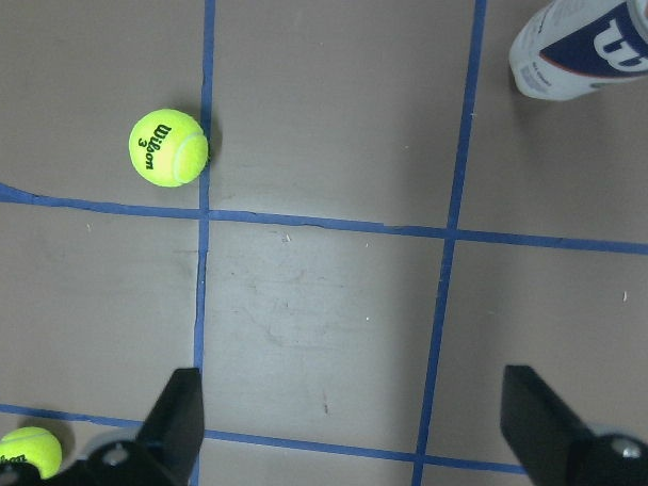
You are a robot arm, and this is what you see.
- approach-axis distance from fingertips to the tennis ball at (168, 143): 10.7 inches
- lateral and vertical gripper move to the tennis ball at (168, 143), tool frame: left: 5.5 inches, up: 3.0 inches
